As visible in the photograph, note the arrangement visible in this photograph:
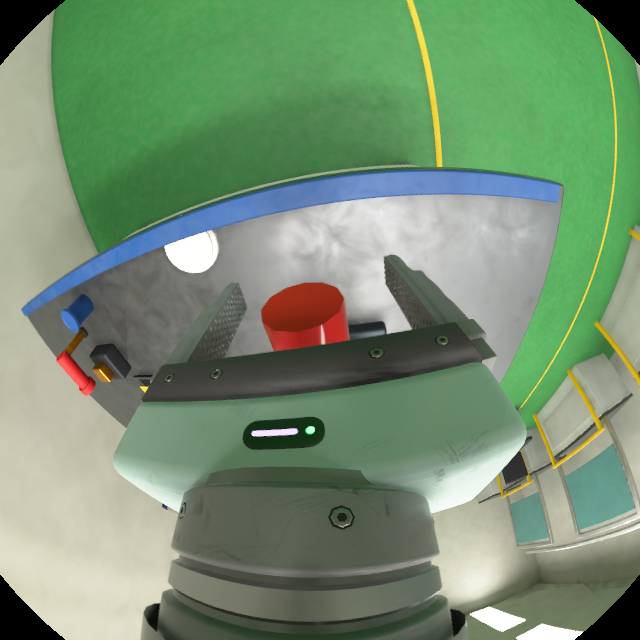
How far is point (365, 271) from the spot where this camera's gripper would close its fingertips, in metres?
0.21

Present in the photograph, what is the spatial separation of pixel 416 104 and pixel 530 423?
15.464 feet

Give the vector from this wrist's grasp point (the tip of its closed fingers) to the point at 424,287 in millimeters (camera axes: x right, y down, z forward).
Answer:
(60, 12, -65)

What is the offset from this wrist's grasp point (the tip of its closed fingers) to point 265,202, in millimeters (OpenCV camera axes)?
(-65, -125, 107)

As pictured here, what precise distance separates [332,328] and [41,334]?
1.13 m

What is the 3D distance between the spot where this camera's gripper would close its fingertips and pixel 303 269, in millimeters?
197

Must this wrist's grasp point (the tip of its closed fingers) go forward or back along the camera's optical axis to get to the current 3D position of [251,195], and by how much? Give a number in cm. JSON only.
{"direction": "forward", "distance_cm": 10.1}

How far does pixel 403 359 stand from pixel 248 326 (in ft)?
1.35

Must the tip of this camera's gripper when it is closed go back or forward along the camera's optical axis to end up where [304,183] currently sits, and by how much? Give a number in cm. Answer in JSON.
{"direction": "forward", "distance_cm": 9.2}

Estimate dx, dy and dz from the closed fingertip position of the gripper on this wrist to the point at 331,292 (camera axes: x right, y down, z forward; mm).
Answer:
(13, 11, -31)

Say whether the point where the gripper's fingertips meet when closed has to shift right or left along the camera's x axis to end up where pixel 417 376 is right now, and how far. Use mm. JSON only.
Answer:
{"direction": "right", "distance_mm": 31}

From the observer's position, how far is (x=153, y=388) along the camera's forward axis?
0.07m

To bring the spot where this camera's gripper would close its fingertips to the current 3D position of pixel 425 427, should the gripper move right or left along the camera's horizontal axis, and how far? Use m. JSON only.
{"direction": "right", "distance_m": 0.028}

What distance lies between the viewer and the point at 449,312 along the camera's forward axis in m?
0.10

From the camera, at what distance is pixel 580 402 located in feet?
5.63

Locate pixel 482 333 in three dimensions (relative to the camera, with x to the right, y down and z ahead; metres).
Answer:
(0.062, 0.005, 0.079)

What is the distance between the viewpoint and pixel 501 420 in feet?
0.13

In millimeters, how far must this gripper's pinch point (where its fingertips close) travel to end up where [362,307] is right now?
246

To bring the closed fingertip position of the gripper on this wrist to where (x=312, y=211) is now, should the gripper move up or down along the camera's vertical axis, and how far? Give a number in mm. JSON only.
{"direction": "up", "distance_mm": 120}

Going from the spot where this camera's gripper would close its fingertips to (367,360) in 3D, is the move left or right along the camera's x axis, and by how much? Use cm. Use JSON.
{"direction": "right", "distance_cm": 1.9}
